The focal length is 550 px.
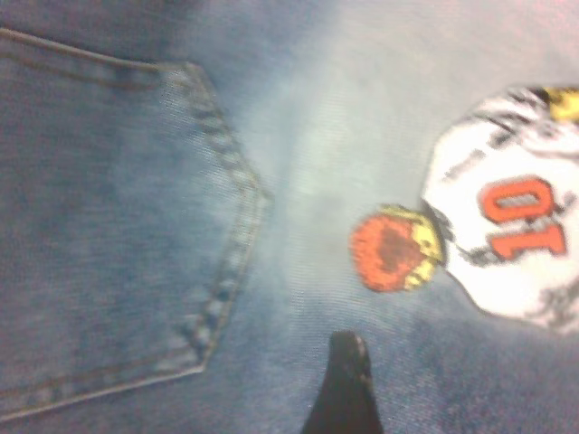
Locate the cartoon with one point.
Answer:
(516, 235)

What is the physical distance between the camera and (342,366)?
0.349ft

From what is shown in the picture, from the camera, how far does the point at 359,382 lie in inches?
3.93

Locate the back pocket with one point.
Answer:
(109, 227)

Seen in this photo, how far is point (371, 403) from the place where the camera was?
91 millimetres
